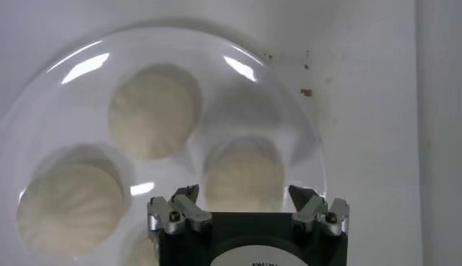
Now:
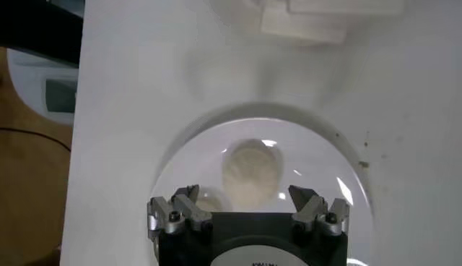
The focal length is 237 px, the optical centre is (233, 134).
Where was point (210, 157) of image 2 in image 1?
[87, 91]
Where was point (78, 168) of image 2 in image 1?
out of view
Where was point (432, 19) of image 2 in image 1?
out of view
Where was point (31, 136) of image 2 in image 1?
out of view
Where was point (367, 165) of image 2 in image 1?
[310, 92]
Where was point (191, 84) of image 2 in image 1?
out of view
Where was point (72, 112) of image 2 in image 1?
out of view
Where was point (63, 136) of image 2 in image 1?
out of view
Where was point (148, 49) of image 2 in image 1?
out of view
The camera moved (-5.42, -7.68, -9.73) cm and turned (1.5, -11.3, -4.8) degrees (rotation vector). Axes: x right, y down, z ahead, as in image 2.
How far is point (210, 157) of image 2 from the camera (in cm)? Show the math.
Same point in image 1: (87, 91)
Lens distortion: small
Without the rotation = (87, 91) rotated by (-1.5, 11.3, 4.8) degrees = (149, 92)
Shift in y = 92 - 157 = -65 px
Pixels from centre = 92 - 134 = -42 px
Depth = (focal length * move down - pixels from centre * move ahead) / shift = (237 * (-7.68) - (-42) * (-9.73)) / (-65) = (-1820.16 - 408.66) / (-65) = -2228.82 / (-65) = 34.3 cm
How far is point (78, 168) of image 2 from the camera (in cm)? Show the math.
Same point in image 1: out of view, so can't triangulate
Estimated depth ~ 36.1 cm
